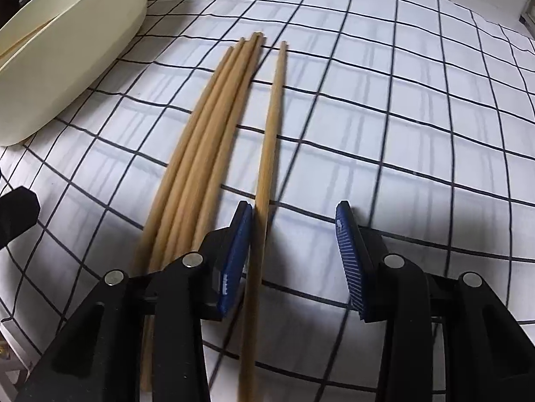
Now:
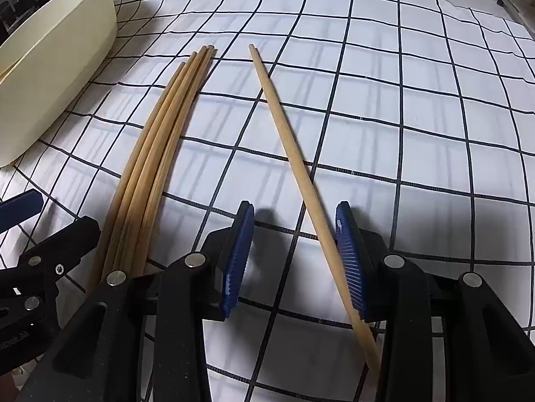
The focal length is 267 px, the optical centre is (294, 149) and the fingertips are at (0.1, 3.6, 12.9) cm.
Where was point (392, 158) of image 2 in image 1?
[447, 163]
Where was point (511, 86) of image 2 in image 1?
out of view
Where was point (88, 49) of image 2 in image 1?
[121, 22]
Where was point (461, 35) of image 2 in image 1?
[494, 51]
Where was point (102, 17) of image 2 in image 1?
out of view
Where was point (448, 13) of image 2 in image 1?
[482, 27]
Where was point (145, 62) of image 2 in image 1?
[184, 43]
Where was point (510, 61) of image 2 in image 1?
out of view
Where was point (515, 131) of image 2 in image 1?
out of view
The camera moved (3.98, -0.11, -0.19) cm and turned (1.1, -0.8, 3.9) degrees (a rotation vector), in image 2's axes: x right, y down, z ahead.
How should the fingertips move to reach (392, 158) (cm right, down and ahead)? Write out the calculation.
Match in image 1: (447, 163)
Lens distortion: too large to triangulate
Depth ~ 14.6 cm
Right of the camera ~ 5.6 cm
Down from the camera ~ 0.5 cm
Offset = (right, down, depth) - fingertips = (5.6, 0.5, 14.6) - (0.1, 3.6, 12.9) = (5.5, -3.1, 1.7) cm
Would closing now pinch that exact spot? no
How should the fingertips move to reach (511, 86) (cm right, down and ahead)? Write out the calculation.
Match in image 1: out of view, so can't triangulate
Depth ~ 16.6 cm
Right of the camera ~ 18.6 cm
Down from the camera ~ -5.4 cm
Offset = (right, down, depth) - fingertips = (18.6, -5.4, 16.6) - (0.1, 3.6, 12.9) = (18.5, -9.0, 3.7) cm
Would closing now pinch that exact spot? no
